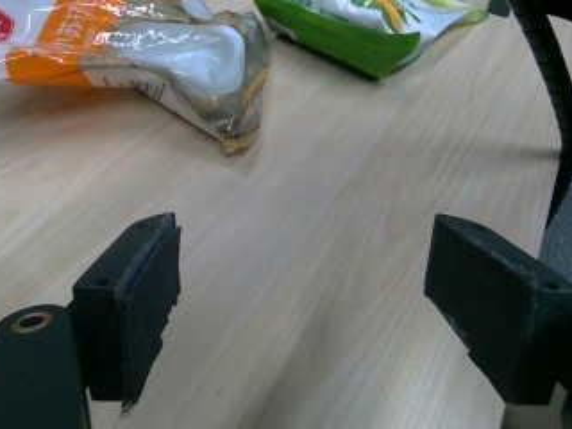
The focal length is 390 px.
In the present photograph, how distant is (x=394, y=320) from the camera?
177 mm

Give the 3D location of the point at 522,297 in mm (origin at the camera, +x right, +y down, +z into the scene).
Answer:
(44, 15, 73)

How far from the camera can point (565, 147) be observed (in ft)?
0.842

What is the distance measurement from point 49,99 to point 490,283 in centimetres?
27.3

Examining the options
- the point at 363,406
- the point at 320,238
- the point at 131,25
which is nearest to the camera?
the point at 363,406

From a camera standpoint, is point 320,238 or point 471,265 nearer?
point 471,265

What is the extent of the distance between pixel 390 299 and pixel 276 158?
0.343ft

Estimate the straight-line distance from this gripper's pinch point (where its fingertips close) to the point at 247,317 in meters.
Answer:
0.072

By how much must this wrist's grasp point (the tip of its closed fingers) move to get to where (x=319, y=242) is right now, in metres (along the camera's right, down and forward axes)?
(0.012, 0.007, 0.085)

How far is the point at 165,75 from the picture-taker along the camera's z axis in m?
0.215

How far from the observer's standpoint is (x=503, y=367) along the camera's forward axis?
0.079m

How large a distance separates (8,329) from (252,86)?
0.227m

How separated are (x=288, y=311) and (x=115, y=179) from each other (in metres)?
0.120

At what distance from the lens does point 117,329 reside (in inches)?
2.60

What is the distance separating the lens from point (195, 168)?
0.222 metres

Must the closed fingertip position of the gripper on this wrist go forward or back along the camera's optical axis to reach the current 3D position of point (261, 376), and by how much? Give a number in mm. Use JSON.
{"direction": "forward", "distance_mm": 42}

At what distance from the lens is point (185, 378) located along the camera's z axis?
152 mm

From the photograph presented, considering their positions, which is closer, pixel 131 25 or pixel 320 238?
pixel 320 238

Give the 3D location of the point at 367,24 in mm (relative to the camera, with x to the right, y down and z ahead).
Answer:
(54, -127, 260)

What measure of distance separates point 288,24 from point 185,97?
12.5 cm

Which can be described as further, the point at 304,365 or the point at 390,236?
the point at 390,236

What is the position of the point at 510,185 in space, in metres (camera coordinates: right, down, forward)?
(0.135, -0.018, 0.239)

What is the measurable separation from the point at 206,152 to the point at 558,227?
45.07 inches

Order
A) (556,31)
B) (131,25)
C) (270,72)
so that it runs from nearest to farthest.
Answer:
(131,25), (270,72), (556,31)

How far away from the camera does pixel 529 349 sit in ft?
0.240

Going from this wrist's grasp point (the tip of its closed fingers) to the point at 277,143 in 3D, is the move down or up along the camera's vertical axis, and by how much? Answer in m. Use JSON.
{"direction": "up", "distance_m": 0.051}

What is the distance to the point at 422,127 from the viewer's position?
26.5cm
